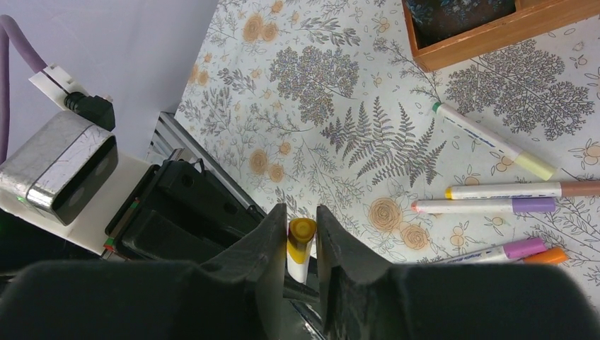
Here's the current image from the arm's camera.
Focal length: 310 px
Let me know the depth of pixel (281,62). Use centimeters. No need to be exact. 46 cm
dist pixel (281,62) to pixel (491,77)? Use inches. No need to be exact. 11 in
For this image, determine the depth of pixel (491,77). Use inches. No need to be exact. 12 in
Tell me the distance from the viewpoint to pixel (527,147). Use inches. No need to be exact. 11 in
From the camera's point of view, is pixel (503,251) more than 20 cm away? yes
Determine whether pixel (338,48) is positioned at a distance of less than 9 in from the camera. no
